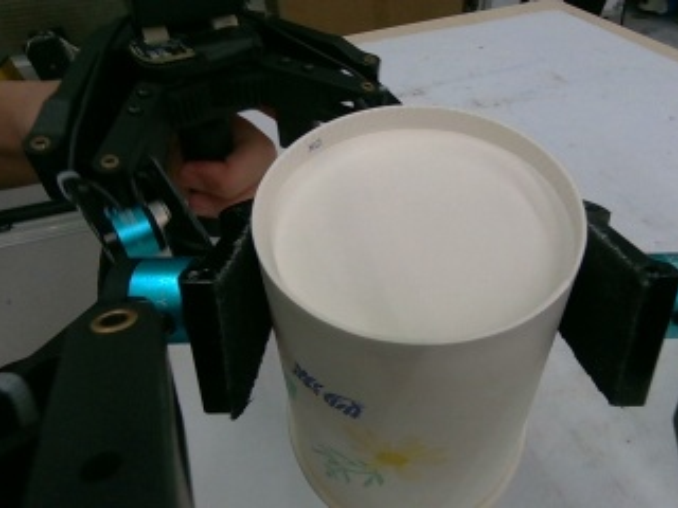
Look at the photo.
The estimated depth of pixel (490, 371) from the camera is 7.2 cm.
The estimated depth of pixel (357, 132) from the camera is 9.8 cm.
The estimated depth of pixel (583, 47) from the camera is 47.5 cm.
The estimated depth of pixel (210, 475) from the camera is 19.6 cm.
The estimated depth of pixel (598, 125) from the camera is 36.2 cm.
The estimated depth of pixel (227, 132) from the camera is 21.6 cm.
